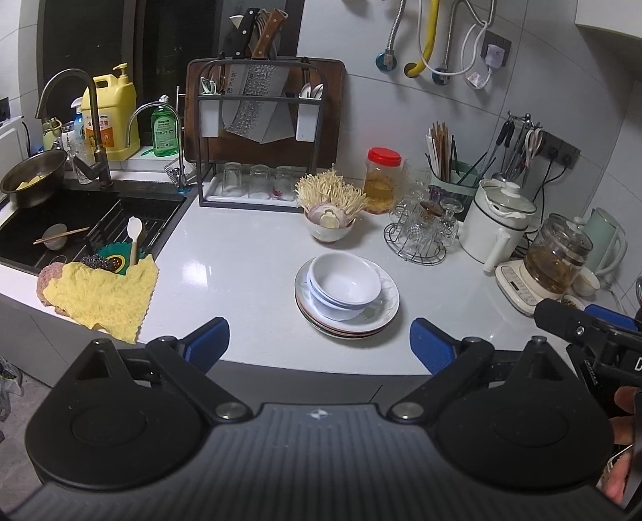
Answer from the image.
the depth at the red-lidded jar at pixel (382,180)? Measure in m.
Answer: About 0.781 m.
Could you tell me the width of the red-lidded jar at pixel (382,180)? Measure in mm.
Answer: Approximately 97 mm.
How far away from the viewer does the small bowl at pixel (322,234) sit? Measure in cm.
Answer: I'd estimate 63.9 cm.
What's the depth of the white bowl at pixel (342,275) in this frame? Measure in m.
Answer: 0.564 m, roughly.
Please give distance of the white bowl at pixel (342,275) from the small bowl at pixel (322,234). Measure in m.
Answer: They're about 0.118 m apart.
